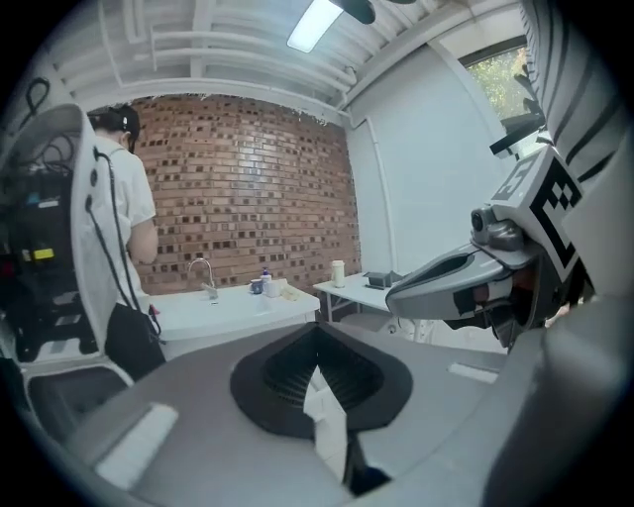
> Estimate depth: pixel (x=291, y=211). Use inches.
45.5 inches
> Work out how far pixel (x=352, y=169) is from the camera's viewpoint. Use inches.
58.5 inches
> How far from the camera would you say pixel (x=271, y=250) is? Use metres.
1.071 metres
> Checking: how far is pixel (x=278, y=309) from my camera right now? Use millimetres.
625 millimetres
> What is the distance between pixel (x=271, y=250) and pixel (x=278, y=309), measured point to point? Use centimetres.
54.6 centimetres
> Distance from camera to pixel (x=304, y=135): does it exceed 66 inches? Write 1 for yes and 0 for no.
0
